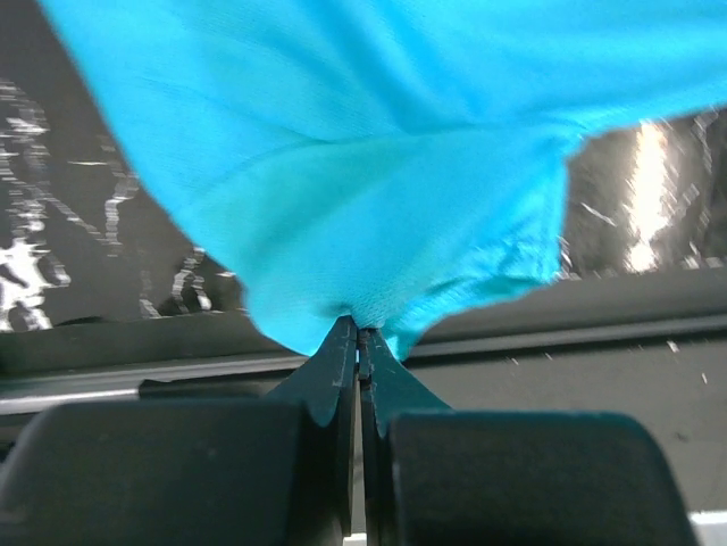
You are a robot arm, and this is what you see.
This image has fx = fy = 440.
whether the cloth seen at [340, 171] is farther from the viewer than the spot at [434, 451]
yep

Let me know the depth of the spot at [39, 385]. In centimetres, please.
Depth: 25.7 cm.

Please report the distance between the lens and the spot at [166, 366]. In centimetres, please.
Somewhere near 25.1 cm.

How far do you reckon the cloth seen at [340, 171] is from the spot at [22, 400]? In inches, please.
Looks like 9.3 in.

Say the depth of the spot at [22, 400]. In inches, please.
10.1 in, roughly.

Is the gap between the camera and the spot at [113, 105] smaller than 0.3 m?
yep

